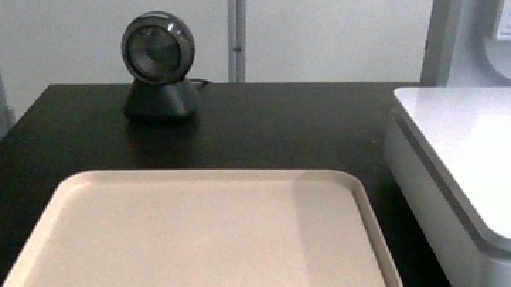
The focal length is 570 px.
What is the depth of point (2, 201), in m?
0.568
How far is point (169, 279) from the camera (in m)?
0.453
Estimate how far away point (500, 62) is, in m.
0.630
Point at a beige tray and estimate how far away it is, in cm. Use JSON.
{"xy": [154, 243], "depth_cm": 49.7}
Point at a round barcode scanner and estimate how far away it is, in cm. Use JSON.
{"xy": [157, 41], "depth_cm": 69.6}
